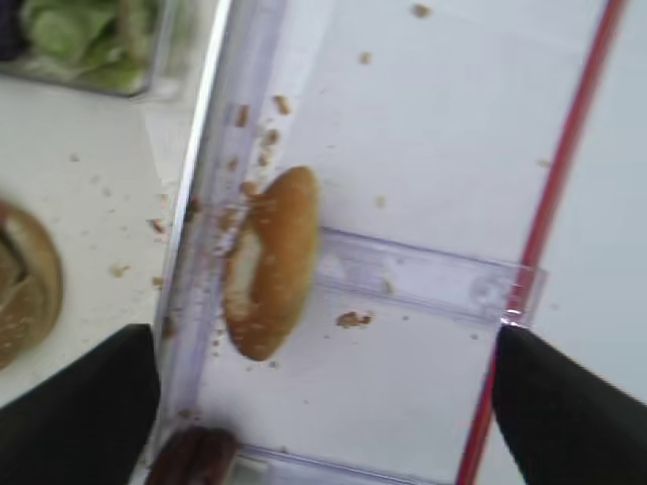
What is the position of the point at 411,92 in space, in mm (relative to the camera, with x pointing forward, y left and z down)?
(257, -44, -70)

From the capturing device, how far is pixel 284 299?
0.19m

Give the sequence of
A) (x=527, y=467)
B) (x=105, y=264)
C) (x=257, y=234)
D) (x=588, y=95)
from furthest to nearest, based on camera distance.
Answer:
1. (x=105, y=264)
2. (x=588, y=95)
3. (x=257, y=234)
4. (x=527, y=467)

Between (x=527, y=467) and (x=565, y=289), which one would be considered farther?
(x=565, y=289)

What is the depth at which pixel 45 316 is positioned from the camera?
0.27 metres

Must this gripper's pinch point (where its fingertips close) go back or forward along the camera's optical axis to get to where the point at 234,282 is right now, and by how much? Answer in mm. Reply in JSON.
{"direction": "forward", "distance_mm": 87}

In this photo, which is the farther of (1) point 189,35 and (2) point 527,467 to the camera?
(1) point 189,35

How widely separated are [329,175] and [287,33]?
76 mm

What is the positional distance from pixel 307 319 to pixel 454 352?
8.3cm

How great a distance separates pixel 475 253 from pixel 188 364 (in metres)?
0.17

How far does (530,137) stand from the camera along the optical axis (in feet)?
0.84

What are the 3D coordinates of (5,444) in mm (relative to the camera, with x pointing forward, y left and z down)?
(70, 45, 31)

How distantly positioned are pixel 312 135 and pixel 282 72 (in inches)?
1.44

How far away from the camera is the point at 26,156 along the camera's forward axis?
271 mm

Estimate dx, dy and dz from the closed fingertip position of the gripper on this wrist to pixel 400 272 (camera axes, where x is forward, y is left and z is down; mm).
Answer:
(150, -41, -8)

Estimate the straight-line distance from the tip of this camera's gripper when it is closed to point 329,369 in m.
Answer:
0.17

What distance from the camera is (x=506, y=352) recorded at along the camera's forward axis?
111 millimetres

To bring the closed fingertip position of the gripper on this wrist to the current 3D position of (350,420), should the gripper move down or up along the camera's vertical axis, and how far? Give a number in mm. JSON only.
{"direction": "down", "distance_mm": 77}

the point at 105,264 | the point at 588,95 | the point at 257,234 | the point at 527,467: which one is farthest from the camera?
the point at 105,264

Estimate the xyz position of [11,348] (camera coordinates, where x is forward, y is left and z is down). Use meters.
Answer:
(0.254, 0.161, 0.062)

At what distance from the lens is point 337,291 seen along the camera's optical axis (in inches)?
10.76

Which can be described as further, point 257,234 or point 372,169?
point 372,169

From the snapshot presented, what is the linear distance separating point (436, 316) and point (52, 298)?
0.21m

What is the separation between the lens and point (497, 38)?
9.88 inches

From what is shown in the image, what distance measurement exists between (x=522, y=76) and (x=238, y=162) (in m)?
0.15

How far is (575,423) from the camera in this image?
0.278 feet

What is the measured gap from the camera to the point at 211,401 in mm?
286
